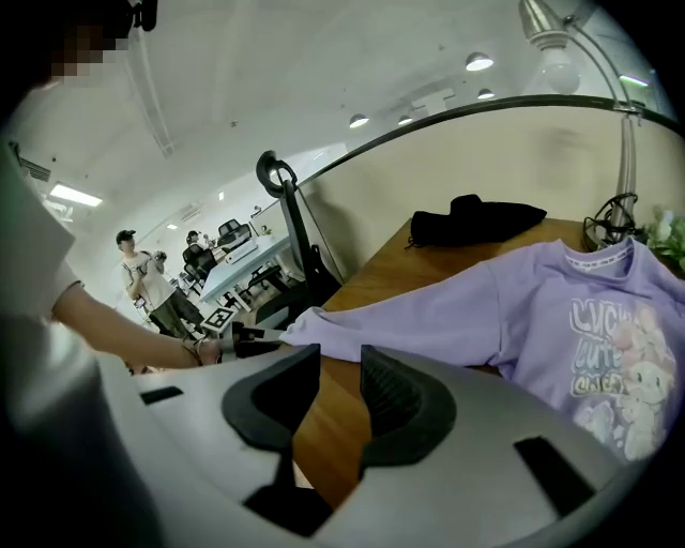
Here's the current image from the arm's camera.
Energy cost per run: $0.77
Operator: Need the farther of pixel (210, 191) and pixel (457, 177) from the camera.
Robot: pixel (210, 191)
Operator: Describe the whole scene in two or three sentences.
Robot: A light purple sweatshirt with a cartoon character and lettering lies on a wooden table, with a black cloth-like item behind it and a lamp and greenery at the right. Black gripper jaws fill the lower foreground, and a person's arm reaches in from the left with another gripper-like device near the end of the sleeve. In the background are people standing, office chairs, desks and a white ceiling with lights.
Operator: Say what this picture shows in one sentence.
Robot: A wide-angle view past black gripper jaws shows a purple sweatshirt with a cartoon print lying on a wooden table in an office-like room.
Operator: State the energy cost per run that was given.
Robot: The energy cost per run is $0.77.
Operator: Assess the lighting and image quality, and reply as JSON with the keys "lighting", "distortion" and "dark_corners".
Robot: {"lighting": "indoor, with ceiling lights on", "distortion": "strong fisheye curvature", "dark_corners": true}
Operator: Need to know if pixel (375, 189) is further from the camera than the sleeve @ (428, 316).
Robot: yep
